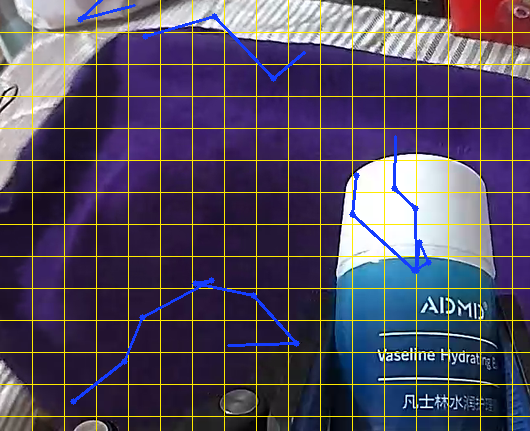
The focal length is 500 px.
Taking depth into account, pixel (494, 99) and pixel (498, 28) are 2.8 in apart.
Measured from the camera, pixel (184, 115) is 11.8 in away.
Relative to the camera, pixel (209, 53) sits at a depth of 11.0 in.
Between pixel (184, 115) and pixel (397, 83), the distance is 5.4 in.
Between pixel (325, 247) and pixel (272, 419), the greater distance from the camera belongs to pixel (325, 247).
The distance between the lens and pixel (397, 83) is 8.5 in.
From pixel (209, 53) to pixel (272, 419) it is 9.5 in.
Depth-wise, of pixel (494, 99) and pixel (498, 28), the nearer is pixel (494, 99).
